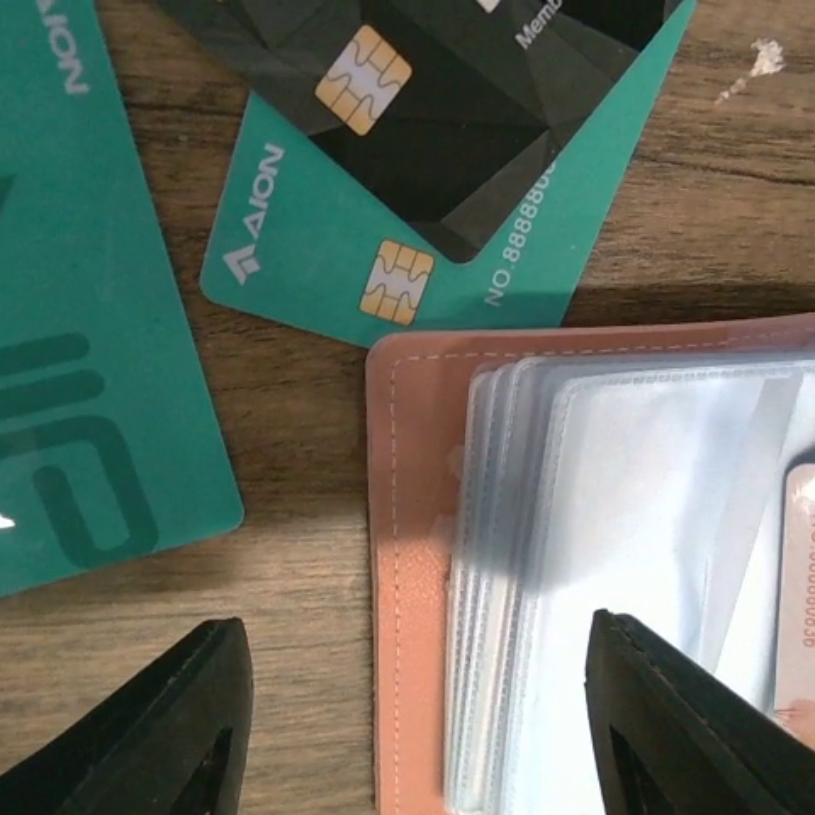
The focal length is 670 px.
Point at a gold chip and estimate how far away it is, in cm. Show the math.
Pixel: (369, 72)
Edges: (337, 114), (390, 46)
Apparent span = √((390 - 337)² + (114 - 46)²) = 86 px
True span ≈ 1.1 cm
Depth = focal length · true span / apparent span = 670 · 1.1 / 86 = 8.6 cm
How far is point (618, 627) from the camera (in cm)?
8.4
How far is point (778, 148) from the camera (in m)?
0.105
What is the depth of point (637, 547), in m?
0.108
